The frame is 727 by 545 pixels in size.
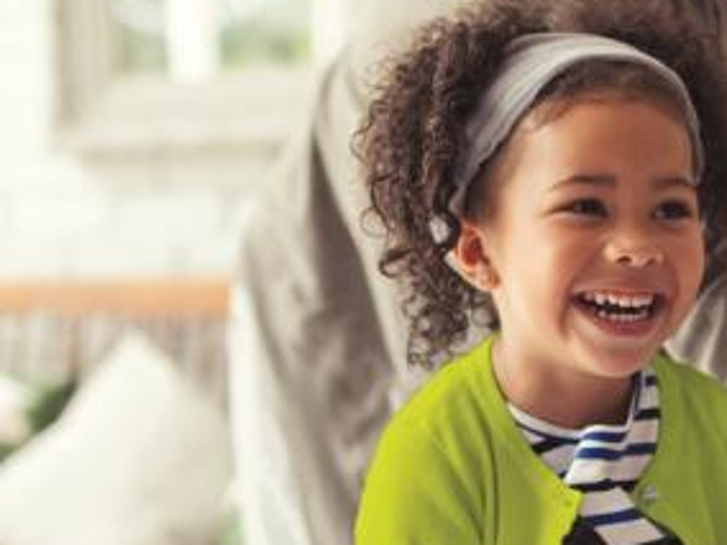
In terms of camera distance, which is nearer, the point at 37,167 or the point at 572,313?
the point at 572,313

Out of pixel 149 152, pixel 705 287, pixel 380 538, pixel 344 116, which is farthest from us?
pixel 149 152

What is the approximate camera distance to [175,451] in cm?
292

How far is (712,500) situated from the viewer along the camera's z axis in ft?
3.38

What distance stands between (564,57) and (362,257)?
47cm

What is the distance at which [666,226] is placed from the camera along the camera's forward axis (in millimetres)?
991

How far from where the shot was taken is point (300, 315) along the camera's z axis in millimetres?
1454

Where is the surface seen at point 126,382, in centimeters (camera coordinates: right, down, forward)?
(-43, 20, 300)

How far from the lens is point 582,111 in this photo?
0.99 meters

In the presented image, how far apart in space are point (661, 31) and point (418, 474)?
332 mm

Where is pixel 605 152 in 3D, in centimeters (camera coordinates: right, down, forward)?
(14, -7, 98)

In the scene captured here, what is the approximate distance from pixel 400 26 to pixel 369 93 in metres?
0.08

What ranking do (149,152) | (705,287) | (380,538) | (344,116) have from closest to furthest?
1. (380,538)
2. (705,287)
3. (344,116)
4. (149,152)

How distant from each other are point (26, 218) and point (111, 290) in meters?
0.38

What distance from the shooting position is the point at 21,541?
9.59 feet

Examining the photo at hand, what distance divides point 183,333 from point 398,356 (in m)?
1.87

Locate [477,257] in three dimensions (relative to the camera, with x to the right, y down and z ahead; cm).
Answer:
(7, -1, 107)

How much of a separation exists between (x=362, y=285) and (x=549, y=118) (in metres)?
0.48

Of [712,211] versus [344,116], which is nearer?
[712,211]

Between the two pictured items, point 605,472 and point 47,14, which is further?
point 47,14

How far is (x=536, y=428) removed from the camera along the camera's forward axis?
101 cm

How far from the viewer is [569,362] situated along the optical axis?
100cm

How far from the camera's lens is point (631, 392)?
3.41 ft
